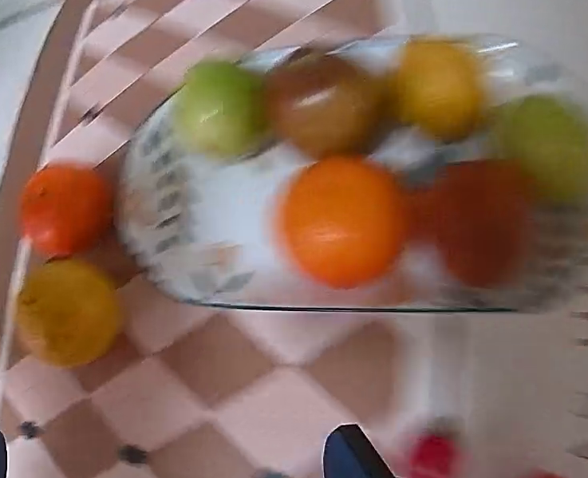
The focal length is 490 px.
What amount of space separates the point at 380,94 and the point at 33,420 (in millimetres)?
283

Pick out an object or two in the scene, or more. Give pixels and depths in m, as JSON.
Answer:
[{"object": "oval patterned plate", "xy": [191, 229], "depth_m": 0.280}, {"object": "yellow citrus", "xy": [69, 310], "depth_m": 0.233}, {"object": "checked mat", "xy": [215, 420], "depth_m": 0.246}]

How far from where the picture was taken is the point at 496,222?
196mm

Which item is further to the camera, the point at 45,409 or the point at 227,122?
the point at 45,409

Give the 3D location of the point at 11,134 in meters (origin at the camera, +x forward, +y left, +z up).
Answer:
(0.371, 0.238, 0.098)

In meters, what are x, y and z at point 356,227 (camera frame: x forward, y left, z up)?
(0.209, -0.027, 0.005)

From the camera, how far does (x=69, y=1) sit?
422 mm

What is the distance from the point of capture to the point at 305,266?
0.22 metres

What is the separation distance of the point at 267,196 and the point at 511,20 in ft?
0.70

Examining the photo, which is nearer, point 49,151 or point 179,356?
point 179,356

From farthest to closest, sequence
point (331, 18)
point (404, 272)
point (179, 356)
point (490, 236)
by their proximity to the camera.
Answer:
point (331, 18) > point (179, 356) > point (404, 272) > point (490, 236)

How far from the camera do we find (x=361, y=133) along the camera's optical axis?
237 millimetres

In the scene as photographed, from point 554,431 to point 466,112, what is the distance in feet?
0.51

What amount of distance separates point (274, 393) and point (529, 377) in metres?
0.13

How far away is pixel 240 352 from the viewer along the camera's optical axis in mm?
258

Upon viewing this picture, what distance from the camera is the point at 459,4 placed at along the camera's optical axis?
30.6 cm

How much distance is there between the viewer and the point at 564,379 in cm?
21.5

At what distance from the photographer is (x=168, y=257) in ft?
0.87
